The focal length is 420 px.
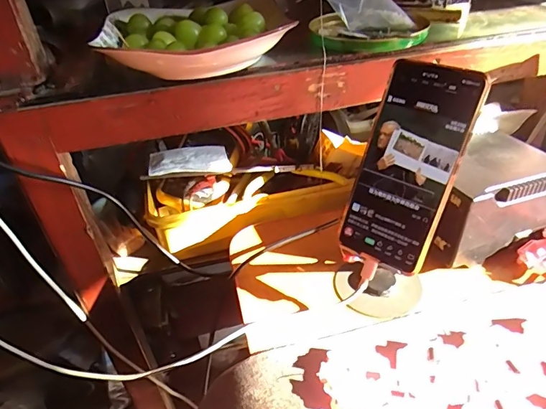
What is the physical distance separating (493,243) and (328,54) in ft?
0.824

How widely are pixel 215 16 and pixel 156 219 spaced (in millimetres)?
240

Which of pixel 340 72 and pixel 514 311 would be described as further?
pixel 340 72

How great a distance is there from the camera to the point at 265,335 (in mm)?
366

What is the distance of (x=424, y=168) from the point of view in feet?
1.085

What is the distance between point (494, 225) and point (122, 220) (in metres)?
0.430

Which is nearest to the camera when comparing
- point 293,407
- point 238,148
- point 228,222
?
point 293,407

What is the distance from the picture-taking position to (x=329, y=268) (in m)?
0.432

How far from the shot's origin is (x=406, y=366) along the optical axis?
0.319 metres

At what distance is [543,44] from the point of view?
18.33 inches

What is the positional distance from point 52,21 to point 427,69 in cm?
48.2

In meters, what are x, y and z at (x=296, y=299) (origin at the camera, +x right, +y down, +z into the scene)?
(0.022, 0.091, 0.395)

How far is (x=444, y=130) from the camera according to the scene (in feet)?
1.049

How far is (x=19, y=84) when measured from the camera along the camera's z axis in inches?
14.69

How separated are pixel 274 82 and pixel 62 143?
0.210 m

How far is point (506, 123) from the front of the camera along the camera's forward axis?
50.6 centimetres

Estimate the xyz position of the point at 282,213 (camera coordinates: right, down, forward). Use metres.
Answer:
(0.012, 0.012, 0.535)

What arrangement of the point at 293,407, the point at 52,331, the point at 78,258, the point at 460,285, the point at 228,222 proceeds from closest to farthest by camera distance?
the point at 293,407
the point at 460,285
the point at 78,258
the point at 228,222
the point at 52,331

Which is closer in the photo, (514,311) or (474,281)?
(514,311)

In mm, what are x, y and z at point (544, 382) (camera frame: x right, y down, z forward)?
(198, 131, 304)

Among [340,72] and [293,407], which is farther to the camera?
[340,72]

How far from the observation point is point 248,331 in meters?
0.371

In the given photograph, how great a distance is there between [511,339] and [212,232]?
1.117ft
